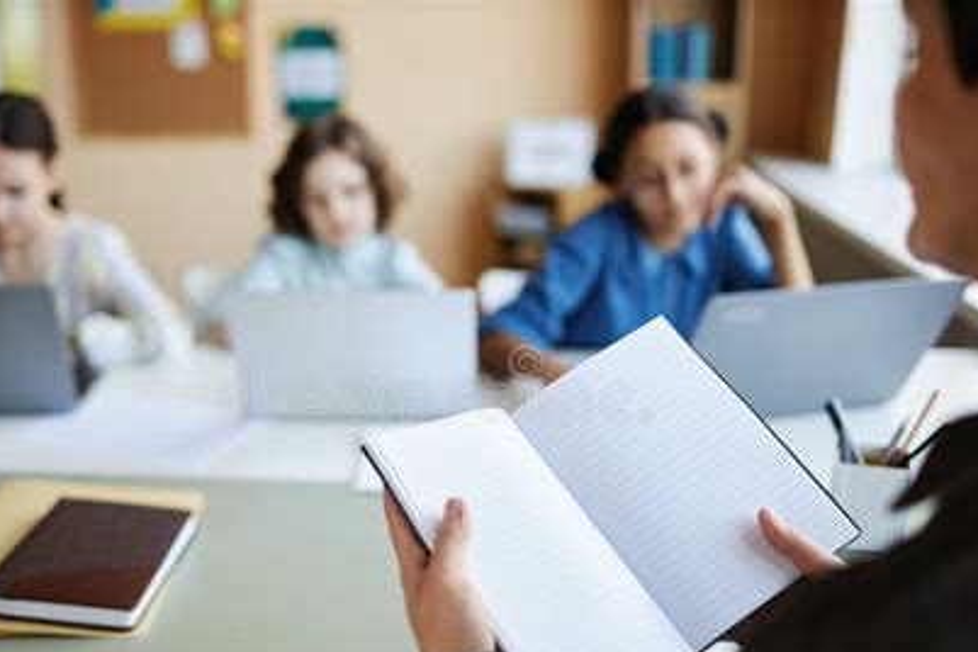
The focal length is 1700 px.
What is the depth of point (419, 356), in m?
1.742
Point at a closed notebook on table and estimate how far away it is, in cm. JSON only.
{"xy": [88, 565], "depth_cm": 142.5}
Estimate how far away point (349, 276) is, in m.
2.375
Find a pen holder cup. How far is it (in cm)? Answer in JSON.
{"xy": [872, 499], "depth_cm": 145.6}
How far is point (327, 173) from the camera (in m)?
2.280
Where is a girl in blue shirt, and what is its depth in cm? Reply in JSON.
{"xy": [650, 239], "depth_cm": 222.6}
